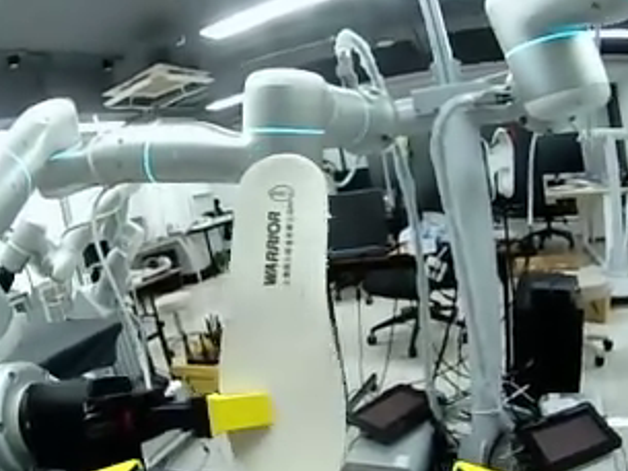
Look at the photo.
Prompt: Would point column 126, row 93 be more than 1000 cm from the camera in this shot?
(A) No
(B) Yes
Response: A

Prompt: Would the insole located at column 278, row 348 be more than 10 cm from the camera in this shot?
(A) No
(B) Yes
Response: B

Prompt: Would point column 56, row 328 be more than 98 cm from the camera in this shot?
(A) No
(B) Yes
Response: B

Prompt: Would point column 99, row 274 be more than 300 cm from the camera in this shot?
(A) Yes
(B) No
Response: B

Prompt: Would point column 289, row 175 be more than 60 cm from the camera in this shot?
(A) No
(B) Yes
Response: A

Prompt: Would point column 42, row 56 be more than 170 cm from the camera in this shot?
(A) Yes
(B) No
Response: A

